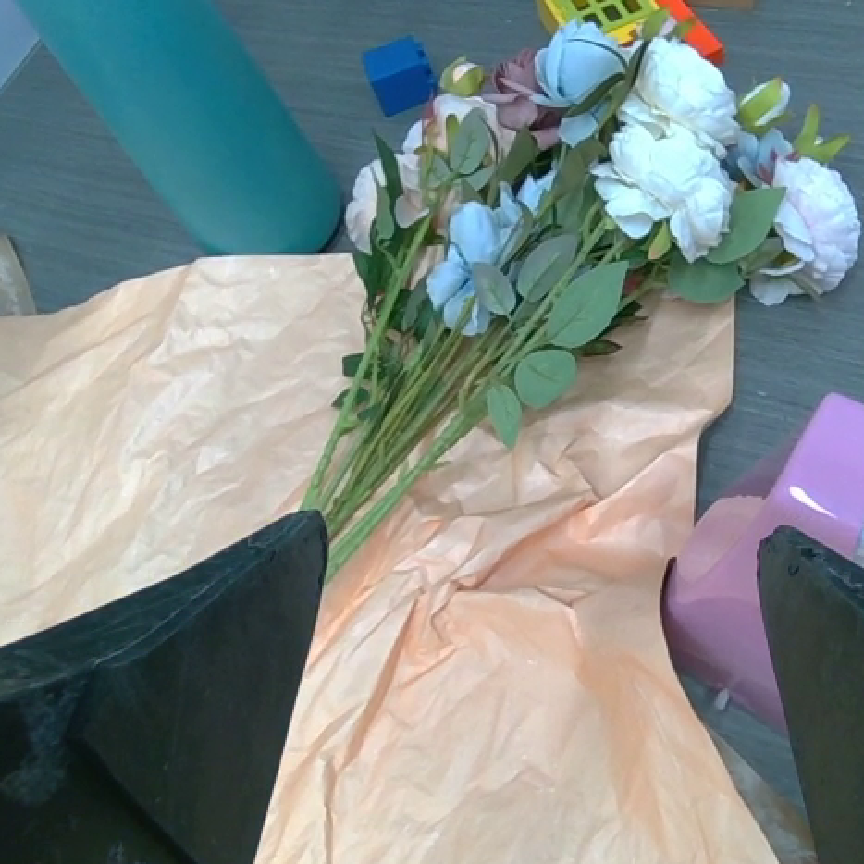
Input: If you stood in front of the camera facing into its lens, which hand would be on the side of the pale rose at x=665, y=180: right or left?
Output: Left
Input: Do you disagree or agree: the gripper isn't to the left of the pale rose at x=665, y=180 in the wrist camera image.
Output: Disagree
